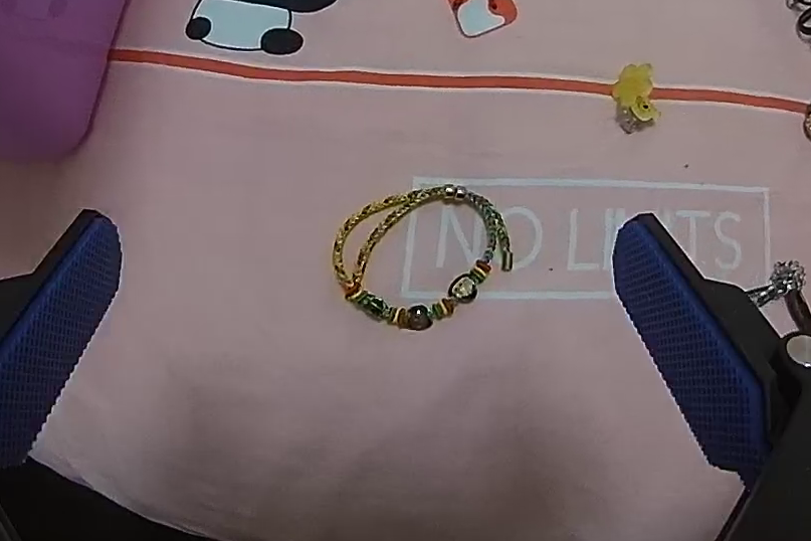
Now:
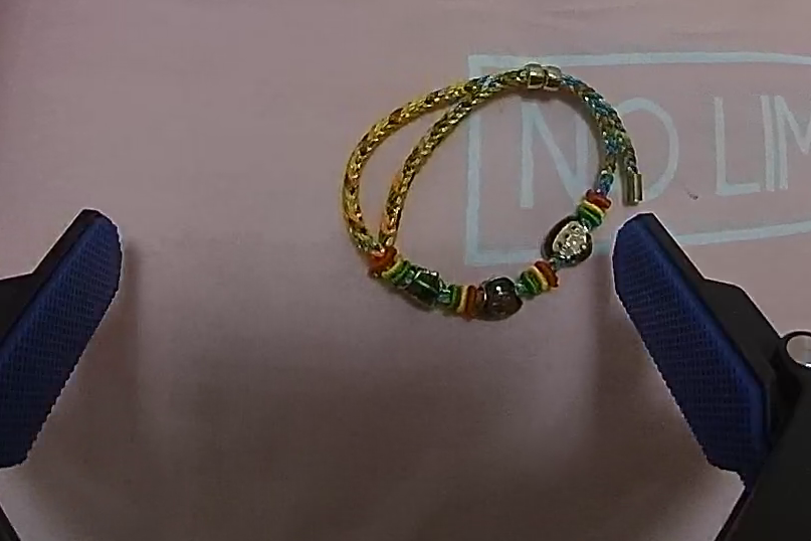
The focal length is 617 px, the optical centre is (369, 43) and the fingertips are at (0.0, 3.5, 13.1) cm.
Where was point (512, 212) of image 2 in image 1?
[431, 269]
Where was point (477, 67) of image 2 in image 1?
[418, 183]
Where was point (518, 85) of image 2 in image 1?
[439, 196]
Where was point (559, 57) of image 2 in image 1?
[468, 180]
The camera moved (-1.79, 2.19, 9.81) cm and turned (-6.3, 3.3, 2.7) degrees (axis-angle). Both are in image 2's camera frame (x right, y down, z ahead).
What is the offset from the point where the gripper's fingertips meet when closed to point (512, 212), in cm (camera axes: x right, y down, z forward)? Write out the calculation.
Match in image 1: (431, 269)
Lens distortion: small
Without the rotation = (431, 269) rotated by (6.3, -3.3, -2.7) degrees = (402, 192)
Parallax in x = 402 - 512 = -110 px
Pixels from centre = 402 - 369 = 33 px
Depth = (focal length · move right - pixels from centre · move ahead) / parallax = (617 · (-1.79) - 33 · 9.81) / (-110) = (-1104.43 - 323.73) / (-110) = -1428.16 / (-110) = 13.0 cm
Right of the camera ≈ 3.1 cm
Down from the camera ≈ 3.7 cm
Offset = (right, down, depth) - fingertips = (3.1, 3.7, 13.0) - (0.0, 3.5, 13.1) = (3.1, 0.2, -0.1) cm
Between the fingers? maybe
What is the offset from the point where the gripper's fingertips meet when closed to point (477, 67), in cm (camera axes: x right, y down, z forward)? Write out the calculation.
Match in image 1: (418, 183)
Lens distortion: small
Without the rotation = (418, 183) rotated by (6.3, -3.3, -2.7) degrees = (387, 111)
Parallax in x = 387 - 477 = -90 px
Pixels from centre = 387 - 369 = 18 px
Depth = (focal length · move right - pixels from centre · move ahead) / parallax = (617 · (-1.79) - 18 · 9.81) / (-90) = (-1104.43 - 176.58) / (-90) = -1281.01 / (-90) = 14.2 cm
Right of the camera = (x - centre x) · depth / focal length = (477 - 369) · 14.2 / 617 = 2.5 cm
Down from the camera = (y - centre y) · depth / focal length = (67 - 43) · 14.2 / 617 = 0.6 cm
Offset = (right, down, depth) - fingertips = (2.5, 0.6, 14.2) - (0.0, 3.5, 13.1) = (2.5, -2.9, 1.1) cm
Between the fingers? no
